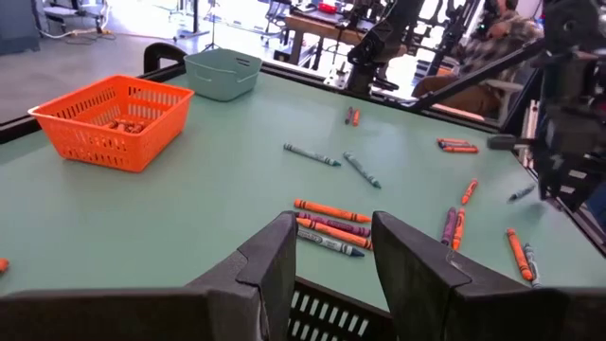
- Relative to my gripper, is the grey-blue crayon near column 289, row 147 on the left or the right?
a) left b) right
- a)
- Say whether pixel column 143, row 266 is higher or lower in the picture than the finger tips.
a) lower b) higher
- a)
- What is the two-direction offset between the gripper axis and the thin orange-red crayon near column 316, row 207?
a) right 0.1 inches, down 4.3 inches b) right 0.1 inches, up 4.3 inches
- a)
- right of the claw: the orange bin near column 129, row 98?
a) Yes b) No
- b)
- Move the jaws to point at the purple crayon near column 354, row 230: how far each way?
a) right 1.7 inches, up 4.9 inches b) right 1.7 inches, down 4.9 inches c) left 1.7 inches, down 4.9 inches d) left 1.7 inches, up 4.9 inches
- b)
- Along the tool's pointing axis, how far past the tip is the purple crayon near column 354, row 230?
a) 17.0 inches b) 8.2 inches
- b)
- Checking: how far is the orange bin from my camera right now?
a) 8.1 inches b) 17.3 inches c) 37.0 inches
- b)
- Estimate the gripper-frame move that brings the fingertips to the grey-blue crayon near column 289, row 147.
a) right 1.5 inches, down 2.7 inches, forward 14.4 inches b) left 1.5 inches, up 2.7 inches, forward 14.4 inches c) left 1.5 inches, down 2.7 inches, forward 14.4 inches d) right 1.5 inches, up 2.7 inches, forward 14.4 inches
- c)
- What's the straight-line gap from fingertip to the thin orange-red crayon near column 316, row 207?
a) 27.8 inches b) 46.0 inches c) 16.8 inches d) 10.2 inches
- d)
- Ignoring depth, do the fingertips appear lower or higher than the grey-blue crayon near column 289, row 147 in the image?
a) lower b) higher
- a)
